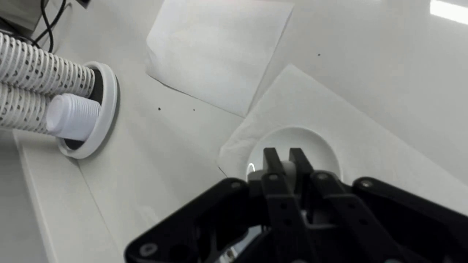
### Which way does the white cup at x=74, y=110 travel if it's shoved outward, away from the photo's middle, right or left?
left

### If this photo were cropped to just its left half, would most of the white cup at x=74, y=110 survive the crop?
yes

